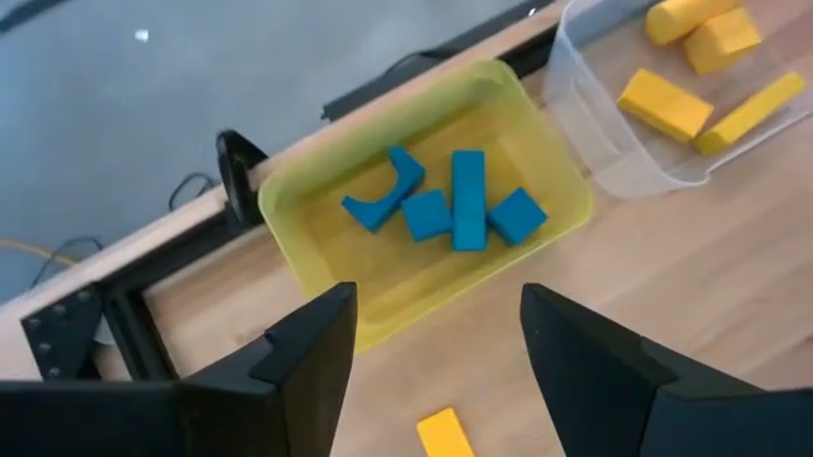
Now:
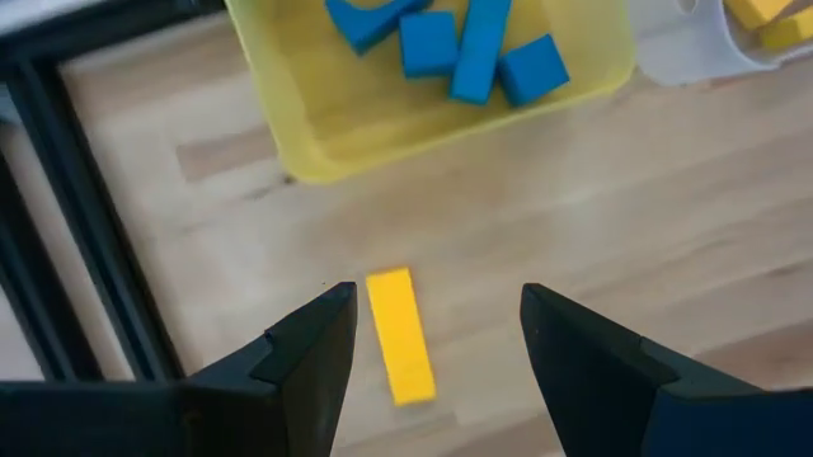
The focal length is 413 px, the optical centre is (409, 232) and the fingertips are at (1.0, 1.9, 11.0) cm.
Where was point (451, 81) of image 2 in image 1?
[452, 238]
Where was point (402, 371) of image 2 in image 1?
out of view
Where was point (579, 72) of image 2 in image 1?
[555, 209]
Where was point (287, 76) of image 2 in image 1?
[320, 260]
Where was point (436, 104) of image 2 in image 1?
[444, 258]
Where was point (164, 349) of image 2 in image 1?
out of view
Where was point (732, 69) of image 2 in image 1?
[669, 186]
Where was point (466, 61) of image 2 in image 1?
[461, 220]
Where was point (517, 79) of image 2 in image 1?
[505, 225]
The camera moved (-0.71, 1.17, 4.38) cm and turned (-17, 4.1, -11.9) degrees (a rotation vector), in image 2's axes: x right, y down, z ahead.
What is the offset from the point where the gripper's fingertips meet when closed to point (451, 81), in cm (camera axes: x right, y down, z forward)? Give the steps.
Match in image 1: (452, 238)
Lens distortion: small
Without the rotation = (452, 238) rotated by (17, -4.1, 11.9) degrees = (434, 120)
Shift in y = 120 − 81 = 39 px
Pixels from centre = 120 − 232 = -112 px
Depth = (focal length × move down − pixels from centre × move ahead) / shift = (413 × 1.17 − (-112) × 4.38) / 39 = (483.21 − (-490.56)) / 39 = 973.77 / 39 = 25.0 cm
Right of the camera = (x − centre x) × depth / focal length = (451 − 409) × 25.0 / 413 = 2.5 cm
Down from the camera = (y − centre y) × depth / focal length = (81 − 232) × 25.0 / 413 = -9.1 cm
Offset = (right, down, depth) − fingertips = (2.5, -9.1, 25.0) − (1.0, 1.9, 11.0) = (1.5, -11.0, 14.0) cm
If I closed now, would that point be between the fingertips? no
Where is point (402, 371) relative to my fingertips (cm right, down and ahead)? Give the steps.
Match in image 1: out of view, so can't triangulate
Depth by eye ≈ 27.8 cm
Right of the camera = (x − centre x) × depth / focal length = (402 − 409) × 27.8 / 413 = -0.5 cm
Down from the camera = (y − centre y) × depth / focal length = (371 − 232) × 27.8 / 413 = 9.4 cm
Offset = (right, down, depth) − fingertips = (-0.5, 9.4, 27.8) − (1.0, 1.9, 11.0) = (-1.5, 7.5, 16.8) cm
If I closed now, would that point be between the fingertips? no
